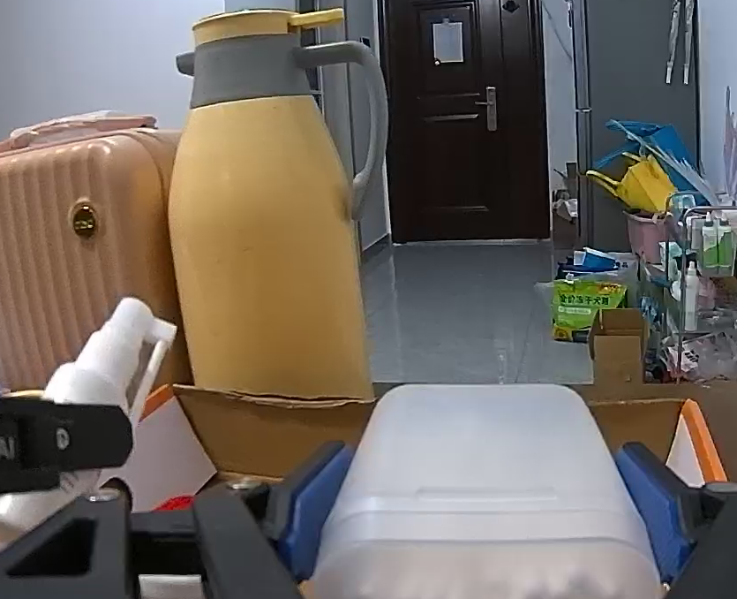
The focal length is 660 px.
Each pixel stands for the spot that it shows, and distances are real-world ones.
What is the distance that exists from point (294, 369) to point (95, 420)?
0.294 metres

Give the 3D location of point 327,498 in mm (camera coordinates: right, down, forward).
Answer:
(-8, 34, 110)

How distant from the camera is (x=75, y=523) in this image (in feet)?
0.274

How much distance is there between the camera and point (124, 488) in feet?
1.164

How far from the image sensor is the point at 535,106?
4215 millimetres

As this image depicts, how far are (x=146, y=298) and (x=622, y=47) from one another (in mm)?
2677

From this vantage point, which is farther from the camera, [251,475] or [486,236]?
[486,236]

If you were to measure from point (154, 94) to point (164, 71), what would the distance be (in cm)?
11.3

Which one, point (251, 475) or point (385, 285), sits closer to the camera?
point (251, 475)

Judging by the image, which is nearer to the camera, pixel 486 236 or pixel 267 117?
pixel 267 117

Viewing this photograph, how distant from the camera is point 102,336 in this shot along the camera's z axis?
0.696 ft

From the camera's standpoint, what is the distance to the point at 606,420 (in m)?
0.340

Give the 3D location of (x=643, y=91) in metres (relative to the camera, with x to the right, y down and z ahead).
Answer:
(1.176, -0.920, 2.590)

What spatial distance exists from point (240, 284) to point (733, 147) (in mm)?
2093

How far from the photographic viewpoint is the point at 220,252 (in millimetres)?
443

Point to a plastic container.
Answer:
(486,501)

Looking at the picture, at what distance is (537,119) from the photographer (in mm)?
4231

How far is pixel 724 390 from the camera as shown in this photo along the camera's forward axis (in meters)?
0.470
